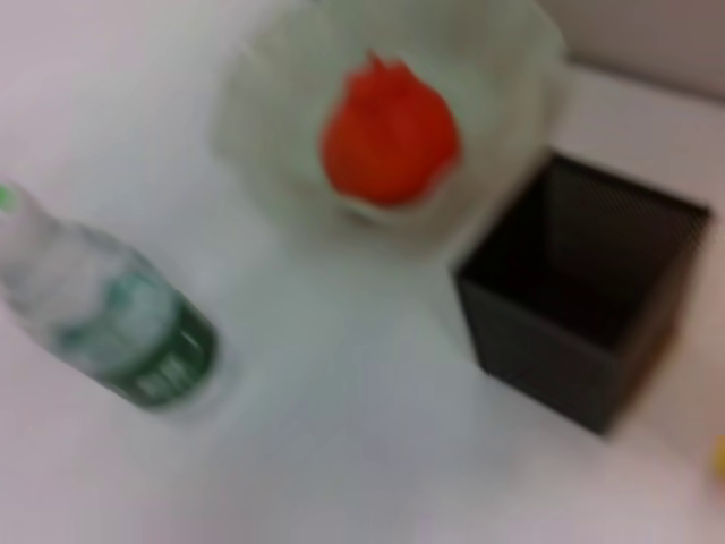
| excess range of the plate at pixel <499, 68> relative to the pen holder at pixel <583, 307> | 98 mm |
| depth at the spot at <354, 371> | 387 mm |
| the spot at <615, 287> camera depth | 360 mm |
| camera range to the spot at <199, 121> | 547 mm |
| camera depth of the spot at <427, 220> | 436 mm |
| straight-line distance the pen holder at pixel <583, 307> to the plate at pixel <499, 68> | 189 mm |
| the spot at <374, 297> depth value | 411 mm |
